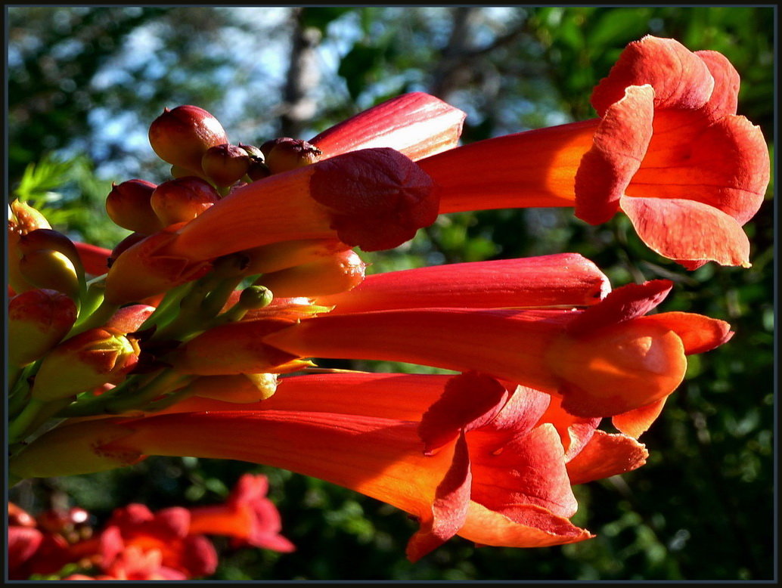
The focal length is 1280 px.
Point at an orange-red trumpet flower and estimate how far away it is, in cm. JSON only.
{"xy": [387, 453], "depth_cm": 18.2}
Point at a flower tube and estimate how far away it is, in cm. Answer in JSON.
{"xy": [515, 346], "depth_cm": 17.1}
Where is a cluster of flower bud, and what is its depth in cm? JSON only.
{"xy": [197, 172], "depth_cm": 19.3}
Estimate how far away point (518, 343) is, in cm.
17.1
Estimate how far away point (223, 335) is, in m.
0.177
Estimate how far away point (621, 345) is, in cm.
16.6
